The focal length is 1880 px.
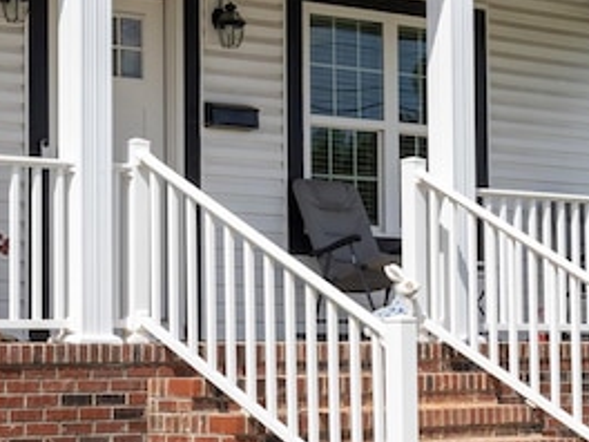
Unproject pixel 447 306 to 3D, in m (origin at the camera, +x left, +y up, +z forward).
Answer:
(-0.85, -0.48, 10.45)

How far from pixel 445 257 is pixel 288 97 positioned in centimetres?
238

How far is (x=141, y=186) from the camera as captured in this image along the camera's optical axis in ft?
30.2

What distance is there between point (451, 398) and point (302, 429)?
4.05ft

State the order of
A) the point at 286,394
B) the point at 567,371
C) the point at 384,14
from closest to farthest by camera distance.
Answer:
the point at 286,394
the point at 567,371
the point at 384,14

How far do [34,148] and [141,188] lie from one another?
2072 millimetres

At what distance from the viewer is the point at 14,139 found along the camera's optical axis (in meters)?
11.1

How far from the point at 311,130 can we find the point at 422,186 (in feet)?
7.89

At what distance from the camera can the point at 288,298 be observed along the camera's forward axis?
8.49 metres

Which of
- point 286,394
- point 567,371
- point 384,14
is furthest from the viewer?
point 384,14

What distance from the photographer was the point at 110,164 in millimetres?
9115

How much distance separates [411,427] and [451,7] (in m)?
3.73

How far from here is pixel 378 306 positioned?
12377 mm

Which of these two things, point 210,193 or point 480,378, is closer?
point 480,378

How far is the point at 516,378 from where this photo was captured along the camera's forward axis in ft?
31.6

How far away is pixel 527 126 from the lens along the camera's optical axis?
14.0 meters

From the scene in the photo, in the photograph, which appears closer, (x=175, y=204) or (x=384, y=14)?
(x=175, y=204)

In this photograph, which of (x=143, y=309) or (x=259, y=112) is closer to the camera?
(x=143, y=309)

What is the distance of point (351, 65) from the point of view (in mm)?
13006

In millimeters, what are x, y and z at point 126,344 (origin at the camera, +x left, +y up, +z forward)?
(804, -591, 8962)

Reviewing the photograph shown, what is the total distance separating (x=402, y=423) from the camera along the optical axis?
25.9ft

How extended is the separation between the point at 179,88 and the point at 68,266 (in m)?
2.94

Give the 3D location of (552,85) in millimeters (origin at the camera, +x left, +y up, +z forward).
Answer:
(-1934, 1014, 14208)
